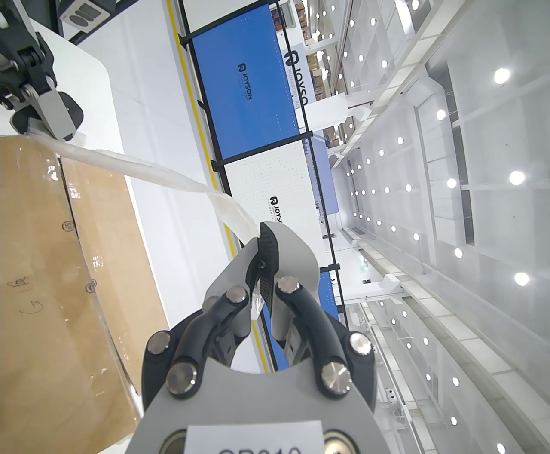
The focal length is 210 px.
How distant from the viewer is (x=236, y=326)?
0.079 m

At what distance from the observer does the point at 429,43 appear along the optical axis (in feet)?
9.790

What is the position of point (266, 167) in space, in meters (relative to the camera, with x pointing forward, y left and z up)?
(1.885, 0.022, 0.507)

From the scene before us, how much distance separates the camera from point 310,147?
5.726 ft

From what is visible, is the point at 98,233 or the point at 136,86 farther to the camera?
the point at 136,86

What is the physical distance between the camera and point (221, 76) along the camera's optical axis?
6.057ft

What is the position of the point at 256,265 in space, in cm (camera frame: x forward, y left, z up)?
(10.4, 0.6, -2.1)

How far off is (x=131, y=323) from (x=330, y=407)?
0.334m

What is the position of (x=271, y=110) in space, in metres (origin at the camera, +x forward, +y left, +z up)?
(1.800, -0.026, 0.999)

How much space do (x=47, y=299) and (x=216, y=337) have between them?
25.5 cm

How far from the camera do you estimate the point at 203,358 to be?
0.062 metres

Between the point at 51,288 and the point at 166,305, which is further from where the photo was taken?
the point at 166,305

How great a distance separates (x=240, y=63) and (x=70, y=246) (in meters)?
2.139

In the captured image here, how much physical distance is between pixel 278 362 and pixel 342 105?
5215 millimetres

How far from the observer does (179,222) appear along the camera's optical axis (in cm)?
167.4

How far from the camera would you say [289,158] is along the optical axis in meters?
1.814

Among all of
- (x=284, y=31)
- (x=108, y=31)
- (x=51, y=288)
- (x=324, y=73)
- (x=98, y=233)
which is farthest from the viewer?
(x=324, y=73)

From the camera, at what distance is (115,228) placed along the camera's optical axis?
305 millimetres

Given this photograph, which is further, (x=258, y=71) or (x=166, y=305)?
(x=258, y=71)

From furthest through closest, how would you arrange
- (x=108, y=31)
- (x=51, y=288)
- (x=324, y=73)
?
1. (x=324, y=73)
2. (x=108, y=31)
3. (x=51, y=288)

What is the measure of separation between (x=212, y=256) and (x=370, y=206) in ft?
19.378

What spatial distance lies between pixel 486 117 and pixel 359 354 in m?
4.651

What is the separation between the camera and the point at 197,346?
6.4 cm
